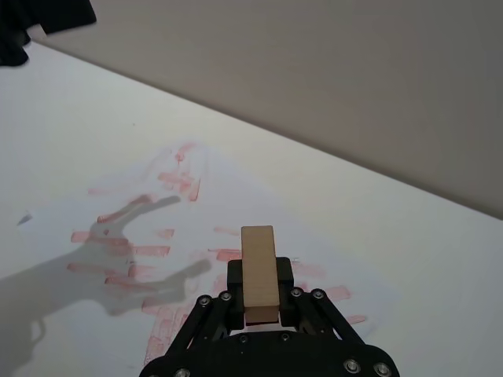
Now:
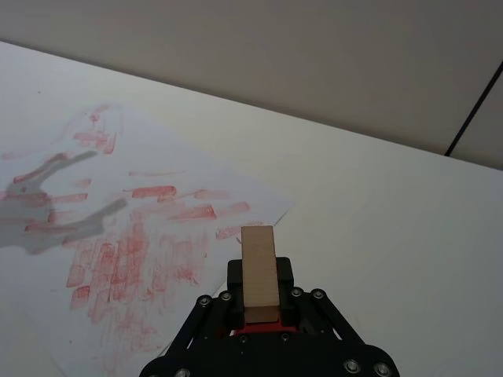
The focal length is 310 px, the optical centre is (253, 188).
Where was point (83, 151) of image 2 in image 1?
[167, 195]
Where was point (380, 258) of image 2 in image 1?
out of view
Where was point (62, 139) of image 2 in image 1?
[147, 178]
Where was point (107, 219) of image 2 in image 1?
[189, 283]
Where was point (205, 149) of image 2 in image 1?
[296, 210]
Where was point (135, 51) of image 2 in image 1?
[225, 89]
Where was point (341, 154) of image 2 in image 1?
[455, 236]
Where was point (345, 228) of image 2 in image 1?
[470, 342]
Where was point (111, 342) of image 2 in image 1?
out of view
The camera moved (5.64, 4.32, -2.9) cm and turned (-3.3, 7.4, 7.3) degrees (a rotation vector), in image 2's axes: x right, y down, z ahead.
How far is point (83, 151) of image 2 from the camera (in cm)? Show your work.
Same point in image 1: (167, 195)
Lens distortion: small
Without the rotation = (167, 195) rotated by (3.3, -7.4, -7.3) degrees = (123, 191)
Disparity in x = 123 − 83 = 40 px
Pixels from centre = 123 − 253 = -130 px
Depth = (focal length × move right − pixels from centre × move ahead) / disparity = (310 × 5.64 − (-130) × (-2.9)) / 40 = (1748.4 − 377) / 40 = 1371.4 / 40 = 34.3 cm
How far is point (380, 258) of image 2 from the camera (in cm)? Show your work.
Same point in image 1: out of view, so can't triangulate
Depth by eye ≈ 25.5 cm
